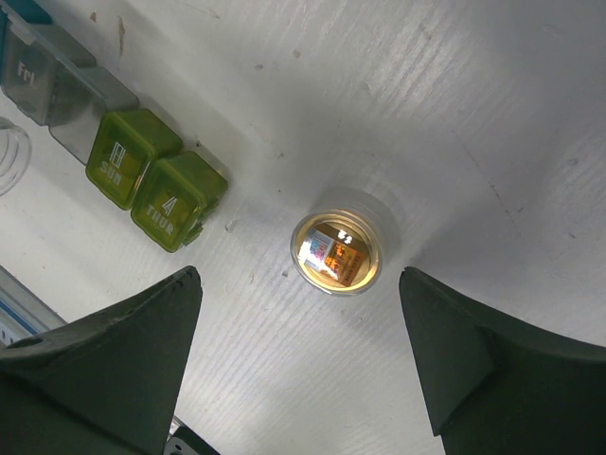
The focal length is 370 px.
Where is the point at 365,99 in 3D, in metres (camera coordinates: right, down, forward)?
(0.022, -0.048, 0.134)

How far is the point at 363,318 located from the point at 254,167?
0.285ft

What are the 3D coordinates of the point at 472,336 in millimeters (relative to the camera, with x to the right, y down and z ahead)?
(40, 25, 87)

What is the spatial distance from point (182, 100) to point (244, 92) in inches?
1.30

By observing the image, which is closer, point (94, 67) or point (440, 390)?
point (440, 390)

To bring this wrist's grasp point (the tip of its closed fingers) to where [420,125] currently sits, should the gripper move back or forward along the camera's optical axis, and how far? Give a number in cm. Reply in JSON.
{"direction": "back", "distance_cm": 1.9}

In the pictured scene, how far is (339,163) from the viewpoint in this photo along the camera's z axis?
0.486ft

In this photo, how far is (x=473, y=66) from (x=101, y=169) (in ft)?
0.518

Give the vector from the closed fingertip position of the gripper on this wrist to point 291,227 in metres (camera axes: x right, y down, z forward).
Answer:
(-0.005, -0.019, 0.021)

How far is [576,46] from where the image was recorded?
0.345 ft

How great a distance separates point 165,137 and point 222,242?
0.189ft

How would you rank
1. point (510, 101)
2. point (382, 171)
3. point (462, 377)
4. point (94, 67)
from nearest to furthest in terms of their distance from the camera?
1. point (462, 377)
2. point (510, 101)
3. point (382, 171)
4. point (94, 67)

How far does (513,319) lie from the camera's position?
9.1 centimetres

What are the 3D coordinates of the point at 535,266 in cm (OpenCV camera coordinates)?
(8.5, 1.3, 13.4)

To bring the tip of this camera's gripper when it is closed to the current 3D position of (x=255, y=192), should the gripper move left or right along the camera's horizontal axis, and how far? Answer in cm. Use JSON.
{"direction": "left", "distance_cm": 2.1}

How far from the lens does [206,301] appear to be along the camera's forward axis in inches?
8.46

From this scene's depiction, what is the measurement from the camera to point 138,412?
0.306 ft

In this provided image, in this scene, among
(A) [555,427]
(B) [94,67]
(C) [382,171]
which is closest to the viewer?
(A) [555,427]

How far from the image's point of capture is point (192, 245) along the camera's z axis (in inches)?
7.90

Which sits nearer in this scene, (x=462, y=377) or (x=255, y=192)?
(x=462, y=377)

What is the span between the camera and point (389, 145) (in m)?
0.137

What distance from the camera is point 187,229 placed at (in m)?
0.165

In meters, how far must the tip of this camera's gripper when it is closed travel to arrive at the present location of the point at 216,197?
0.053

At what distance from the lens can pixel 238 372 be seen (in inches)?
9.09

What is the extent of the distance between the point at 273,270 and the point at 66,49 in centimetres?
13.6

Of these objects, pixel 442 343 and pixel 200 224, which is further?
pixel 200 224

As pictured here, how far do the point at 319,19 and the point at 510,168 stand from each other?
8.4 cm
